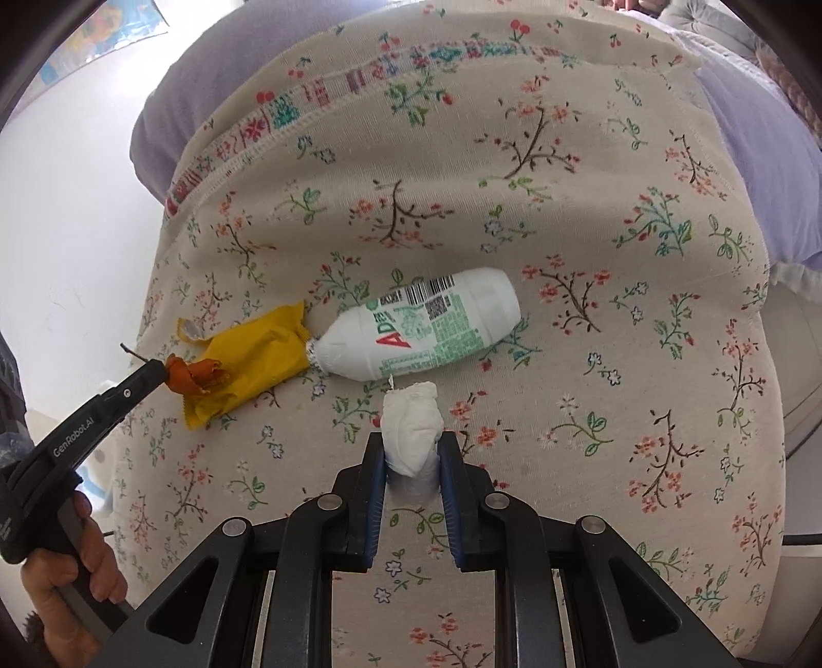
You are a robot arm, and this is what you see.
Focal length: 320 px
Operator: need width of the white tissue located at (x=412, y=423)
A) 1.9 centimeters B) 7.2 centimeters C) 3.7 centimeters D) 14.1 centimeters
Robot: A
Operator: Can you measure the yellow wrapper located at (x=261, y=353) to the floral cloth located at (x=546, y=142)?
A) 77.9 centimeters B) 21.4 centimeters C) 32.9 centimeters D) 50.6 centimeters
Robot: B
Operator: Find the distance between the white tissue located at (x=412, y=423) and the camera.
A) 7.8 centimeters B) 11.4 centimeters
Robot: B
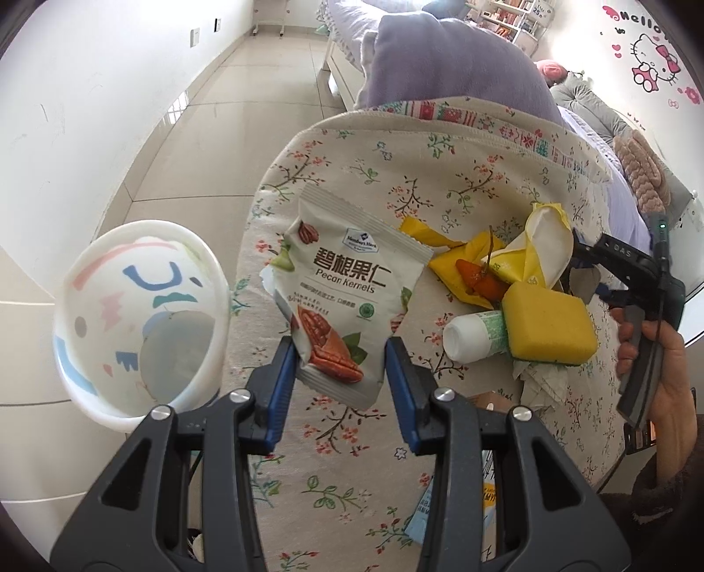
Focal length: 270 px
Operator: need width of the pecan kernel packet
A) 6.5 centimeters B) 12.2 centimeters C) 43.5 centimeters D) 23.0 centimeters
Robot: A
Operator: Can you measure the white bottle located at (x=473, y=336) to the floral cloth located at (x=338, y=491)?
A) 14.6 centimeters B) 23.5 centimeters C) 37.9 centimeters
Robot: A
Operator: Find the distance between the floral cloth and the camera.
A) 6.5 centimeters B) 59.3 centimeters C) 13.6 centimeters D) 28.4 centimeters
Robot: C
